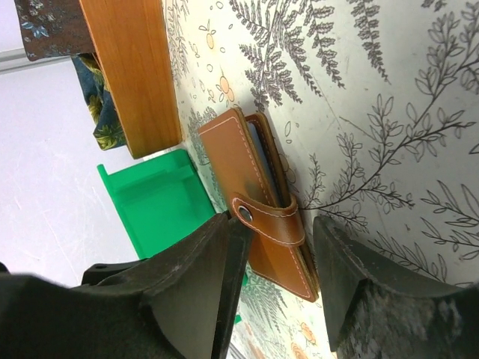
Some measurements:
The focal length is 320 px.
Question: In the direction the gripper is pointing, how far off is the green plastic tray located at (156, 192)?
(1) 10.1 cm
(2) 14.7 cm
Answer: 1

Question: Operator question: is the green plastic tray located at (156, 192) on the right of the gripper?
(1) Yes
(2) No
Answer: 2

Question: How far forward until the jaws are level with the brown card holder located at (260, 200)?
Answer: 1.5 cm.

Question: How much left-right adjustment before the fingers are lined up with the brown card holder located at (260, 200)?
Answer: Left 0.6 cm.

